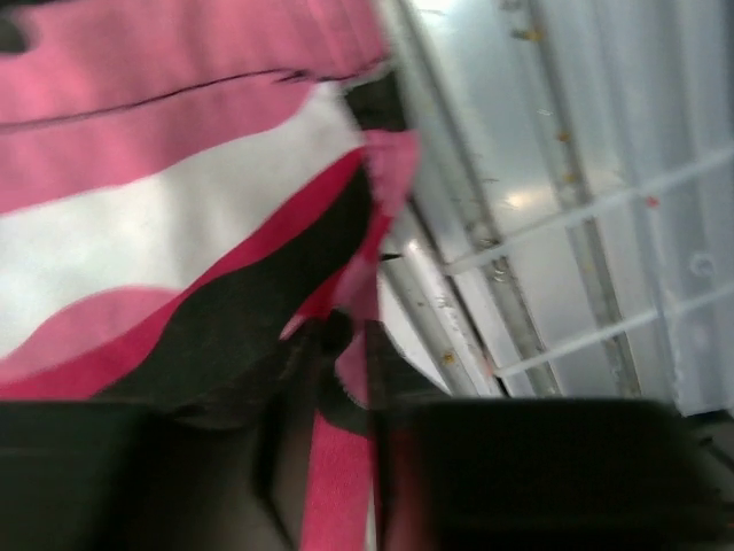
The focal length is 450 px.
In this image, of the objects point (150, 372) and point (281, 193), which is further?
point (150, 372)

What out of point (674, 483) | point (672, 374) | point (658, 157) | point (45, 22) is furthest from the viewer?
point (672, 374)

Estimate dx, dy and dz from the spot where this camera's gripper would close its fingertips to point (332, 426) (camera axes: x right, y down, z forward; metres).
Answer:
(-0.004, 0.035, 0.008)

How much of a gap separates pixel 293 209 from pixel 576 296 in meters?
0.103

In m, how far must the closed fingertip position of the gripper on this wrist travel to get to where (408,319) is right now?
0.025

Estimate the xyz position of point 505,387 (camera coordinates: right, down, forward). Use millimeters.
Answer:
(60, 44, 183)

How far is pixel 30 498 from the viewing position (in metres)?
0.030

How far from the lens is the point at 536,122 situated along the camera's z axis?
4.98 inches

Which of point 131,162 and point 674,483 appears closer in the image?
point 674,483

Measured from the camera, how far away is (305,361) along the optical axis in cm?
12.7

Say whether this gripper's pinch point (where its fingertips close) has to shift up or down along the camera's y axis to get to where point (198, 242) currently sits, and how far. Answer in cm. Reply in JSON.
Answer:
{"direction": "up", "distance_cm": 2.8}

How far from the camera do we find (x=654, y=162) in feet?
0.438

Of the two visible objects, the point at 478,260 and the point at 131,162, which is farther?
the point at 478,260

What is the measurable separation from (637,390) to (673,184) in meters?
0.091

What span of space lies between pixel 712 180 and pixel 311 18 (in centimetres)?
12.9

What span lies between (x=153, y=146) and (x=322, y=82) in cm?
4.8

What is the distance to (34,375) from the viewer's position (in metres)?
0.151

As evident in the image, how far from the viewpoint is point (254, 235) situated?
0.444ft

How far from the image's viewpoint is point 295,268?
5.51 inches

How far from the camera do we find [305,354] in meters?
0.127

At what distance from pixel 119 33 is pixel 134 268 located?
0.212 ft

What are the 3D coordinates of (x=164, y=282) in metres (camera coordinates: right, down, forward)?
(-0.061, 0.001, 0.141)

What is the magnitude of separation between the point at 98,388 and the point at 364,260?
0.100 meters

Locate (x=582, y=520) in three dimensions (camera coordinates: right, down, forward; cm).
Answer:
(1.4, 1.6, 2.9)

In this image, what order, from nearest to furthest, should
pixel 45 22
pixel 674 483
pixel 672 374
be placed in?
pixel 674 483 → pixel 45 22 → pixel 672 374

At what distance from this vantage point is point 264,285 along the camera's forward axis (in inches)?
5.56

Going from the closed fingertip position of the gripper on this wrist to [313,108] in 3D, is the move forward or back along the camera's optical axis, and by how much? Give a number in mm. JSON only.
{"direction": "back", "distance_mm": 31}
